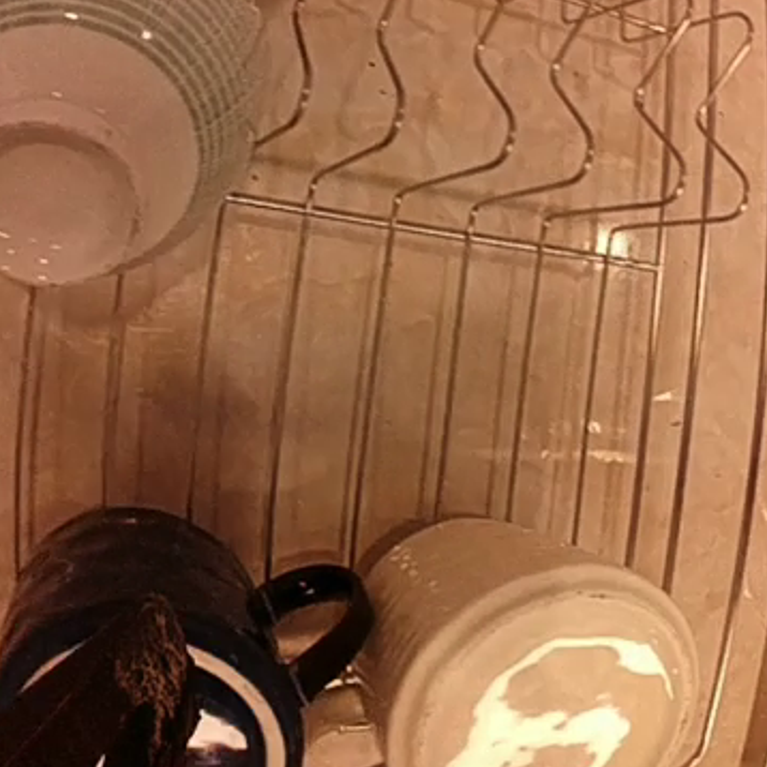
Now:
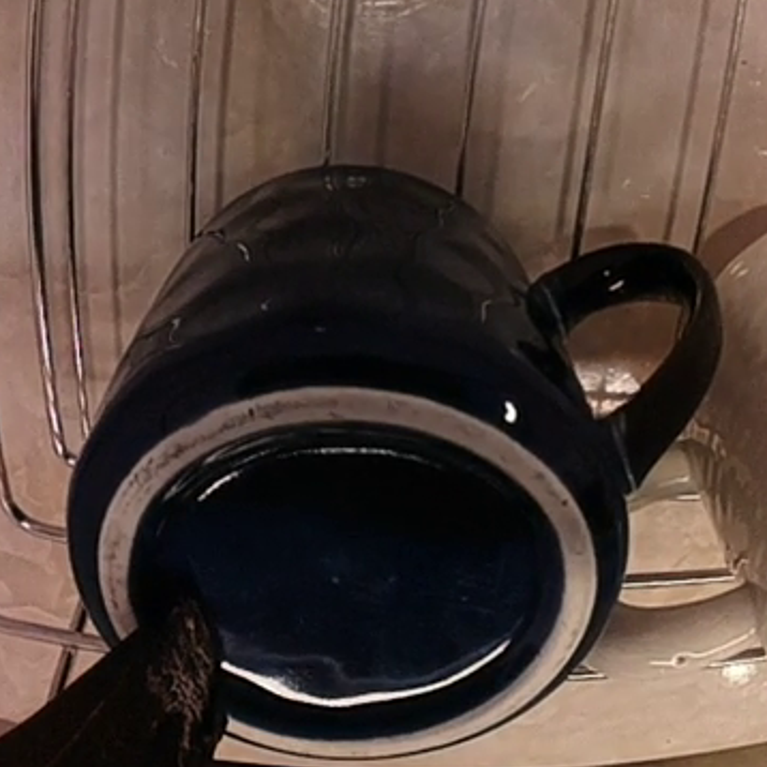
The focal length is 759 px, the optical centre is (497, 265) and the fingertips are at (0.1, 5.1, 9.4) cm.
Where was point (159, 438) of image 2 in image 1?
[36, 668]
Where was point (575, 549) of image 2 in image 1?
[270, 731]
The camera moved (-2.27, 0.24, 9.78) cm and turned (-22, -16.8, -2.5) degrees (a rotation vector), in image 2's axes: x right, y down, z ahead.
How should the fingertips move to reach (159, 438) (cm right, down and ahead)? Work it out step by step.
Match in image 1: (36, 668)
Lens distortion: too large to triangulate
Estimated depth ≈ 8.3 cm
Right of the camera ≈ -4.1 cm
Down from the camera ≈ 2.1 cm
Offset = (right, down, depth) - fingertips = (-4.1, 2.1, 8.3) - (0.1, 5.1, 9.4) = (-4.2, -3.0, -1.1) cm
Is that point where the fingertips would close? no
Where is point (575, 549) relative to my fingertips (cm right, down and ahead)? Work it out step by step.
Match in image 1: (270, 731)
Lens distortion: too large to triangulate
Estimated depth ≈ 9.5 cm
Right of the camera ≈ 1.0 cm
Down from the camera ≈ 3.7 cm
Offset = (right, down, depth) - fingertips = (1.0, 3.7, 9.5) - (0.1, 5.1, 9.4) = (0.9, -1.4, 0.1) cm
Is that point where the fingertips would close? maybe
